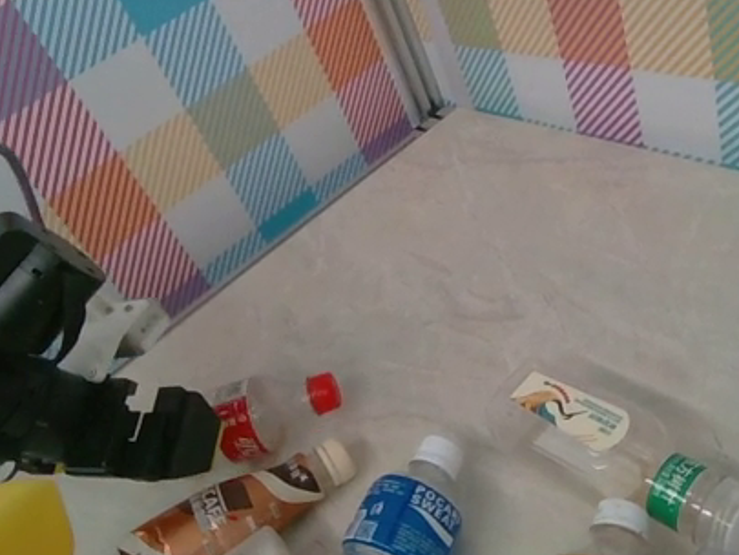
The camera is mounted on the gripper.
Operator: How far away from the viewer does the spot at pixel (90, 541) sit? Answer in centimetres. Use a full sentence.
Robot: Judging by eye, the spot at pixel (90, 541) is 59.8 cm from the camera.
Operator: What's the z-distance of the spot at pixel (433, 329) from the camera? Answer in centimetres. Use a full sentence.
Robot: The distance between the lens and the spot at pixel (433, 329) is 62.2 cm.
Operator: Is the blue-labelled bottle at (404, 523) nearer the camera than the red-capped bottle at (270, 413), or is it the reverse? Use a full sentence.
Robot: Weighing the blue-labelled bottle at (404, 523) against the red-capped bottle at (270, 413) for camera distance, the nearer is the blue-labelled bottle.
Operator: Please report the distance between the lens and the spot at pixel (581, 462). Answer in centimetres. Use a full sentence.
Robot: The distance from the camera to the spot at pixel (581, 462) is 42.1 cm.
